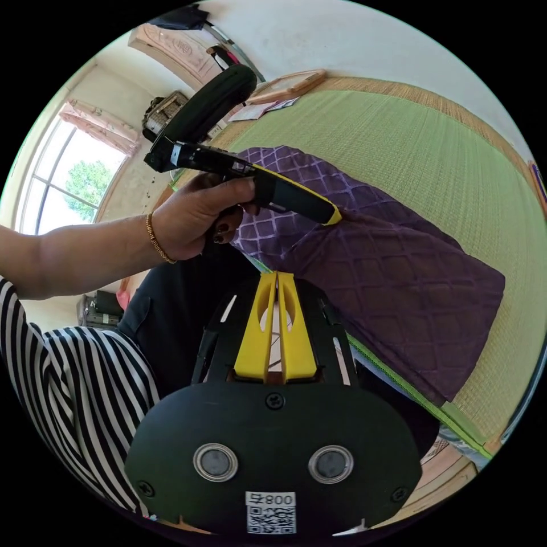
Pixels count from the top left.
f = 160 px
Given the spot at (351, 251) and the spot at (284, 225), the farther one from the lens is the spot at (284, 225).
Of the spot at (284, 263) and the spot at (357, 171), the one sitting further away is the spot at (357, 171).
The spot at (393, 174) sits 10.5 inches from the camera.
